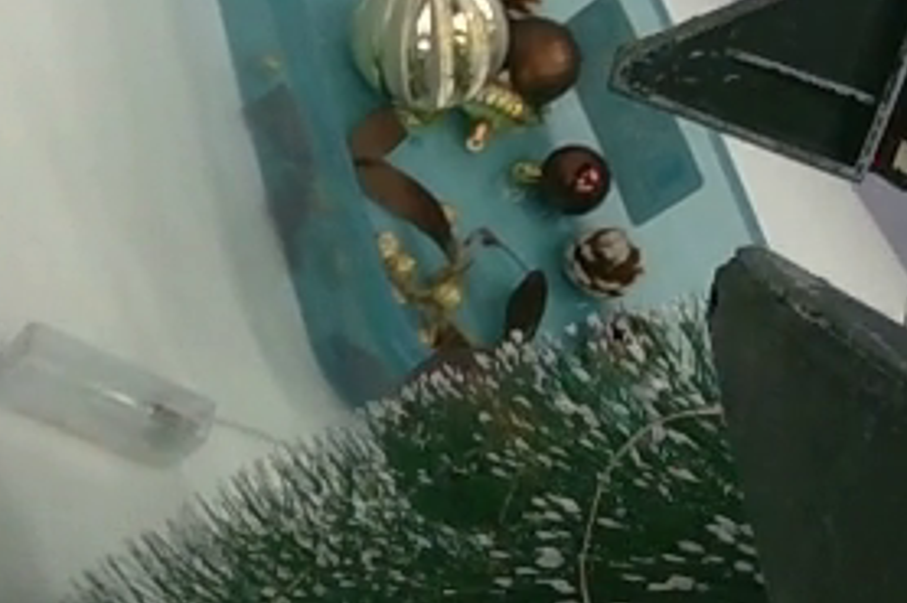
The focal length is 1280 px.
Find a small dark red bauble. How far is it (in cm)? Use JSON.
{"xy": [543, 66], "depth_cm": 67.9}
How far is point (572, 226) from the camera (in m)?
0.68
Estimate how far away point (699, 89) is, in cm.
39.6
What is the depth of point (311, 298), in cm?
54.5
